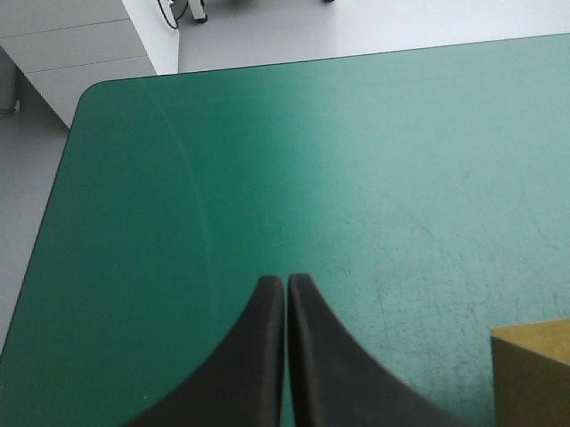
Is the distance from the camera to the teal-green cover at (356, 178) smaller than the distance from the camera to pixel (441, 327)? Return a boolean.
false

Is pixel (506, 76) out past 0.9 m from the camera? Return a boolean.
false

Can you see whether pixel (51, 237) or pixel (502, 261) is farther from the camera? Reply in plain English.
Pixel (51, 237) is further.

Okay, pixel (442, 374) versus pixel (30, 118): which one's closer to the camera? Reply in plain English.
Pixel (442, 374) is closer.

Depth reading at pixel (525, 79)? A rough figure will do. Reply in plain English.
The camera is 0.52 m from pixel (525, 79).

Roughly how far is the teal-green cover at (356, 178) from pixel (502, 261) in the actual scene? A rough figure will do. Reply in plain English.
Around 0.16 m.

